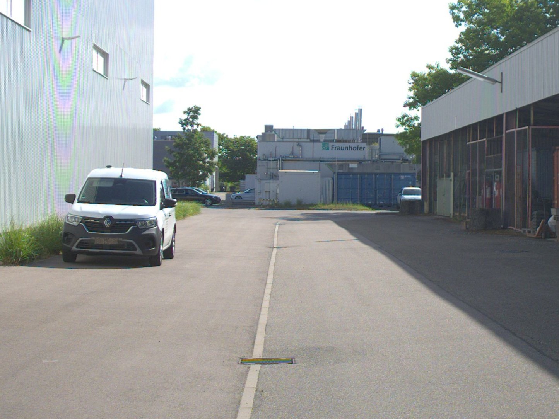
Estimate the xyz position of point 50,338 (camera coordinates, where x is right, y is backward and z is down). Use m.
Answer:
(-2.27, -13.17, 1.27)

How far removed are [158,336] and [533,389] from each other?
4.97 metres

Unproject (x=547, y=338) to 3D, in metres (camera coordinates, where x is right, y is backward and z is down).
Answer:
(2.66, -13.14, 1.27)

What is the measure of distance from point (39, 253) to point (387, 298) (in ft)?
25.1

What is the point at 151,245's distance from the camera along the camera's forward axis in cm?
2373

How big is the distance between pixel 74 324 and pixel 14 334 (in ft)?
4.03

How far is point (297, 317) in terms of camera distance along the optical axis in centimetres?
1614

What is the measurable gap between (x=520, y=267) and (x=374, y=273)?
9.91ft

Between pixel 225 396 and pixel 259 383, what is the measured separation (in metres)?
0.80

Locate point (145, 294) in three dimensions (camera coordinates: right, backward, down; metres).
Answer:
(-1.86, -18.40, 1.18)

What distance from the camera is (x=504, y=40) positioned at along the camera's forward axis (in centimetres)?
7613

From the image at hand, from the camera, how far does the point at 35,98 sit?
3590cm

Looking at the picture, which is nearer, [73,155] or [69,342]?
[69,342]

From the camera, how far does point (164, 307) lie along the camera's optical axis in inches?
663

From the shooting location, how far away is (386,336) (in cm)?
1376

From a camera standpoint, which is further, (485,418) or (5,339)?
(5,339)

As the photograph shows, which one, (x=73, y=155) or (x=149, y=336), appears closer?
(x=149, y=336)

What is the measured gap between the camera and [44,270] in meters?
22.2

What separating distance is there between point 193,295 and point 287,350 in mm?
5858

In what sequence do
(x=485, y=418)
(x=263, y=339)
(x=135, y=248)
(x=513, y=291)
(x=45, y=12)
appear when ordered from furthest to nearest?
(x=45, y=12)
(x=135, y=248)
(x=513, y=291)
(x=263, y=339)
(x=485, y=418)

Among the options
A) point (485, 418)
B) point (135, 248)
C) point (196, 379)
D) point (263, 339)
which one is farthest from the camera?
point (135, 248)

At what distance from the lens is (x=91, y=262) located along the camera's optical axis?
24.4 m

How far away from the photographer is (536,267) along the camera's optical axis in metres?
24.1
